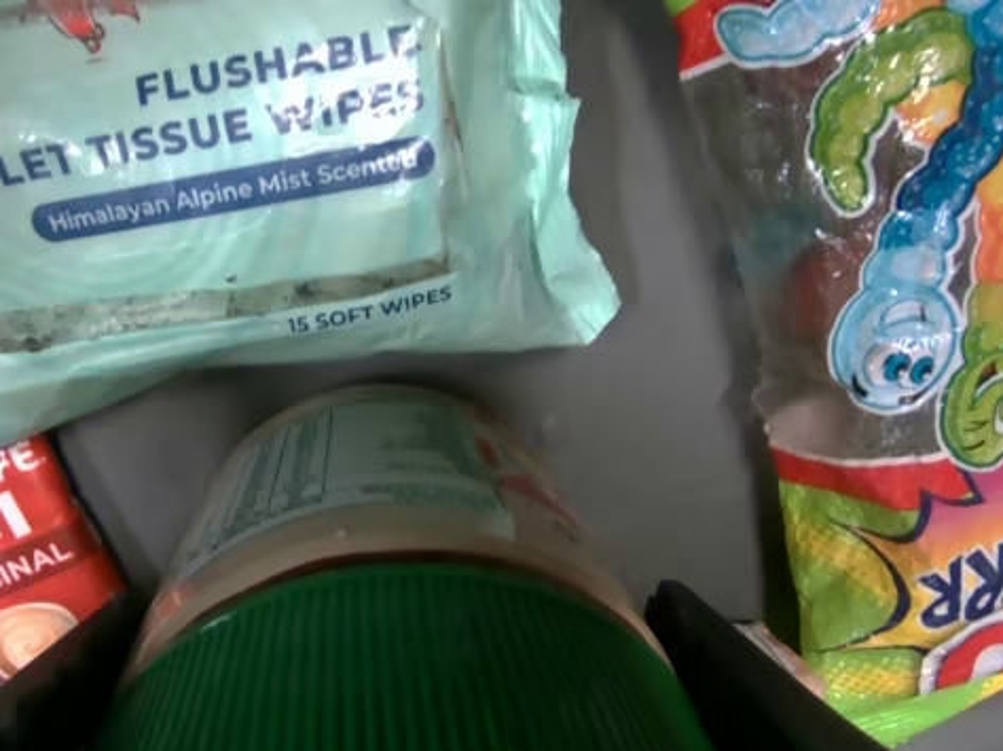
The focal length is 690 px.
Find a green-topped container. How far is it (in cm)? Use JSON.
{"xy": [379, 658], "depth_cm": 5.8}
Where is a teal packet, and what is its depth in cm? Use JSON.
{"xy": [79, 197], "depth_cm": 8.2}
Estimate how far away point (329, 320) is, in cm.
8.9
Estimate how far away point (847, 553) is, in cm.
11.7
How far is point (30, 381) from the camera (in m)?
0.091
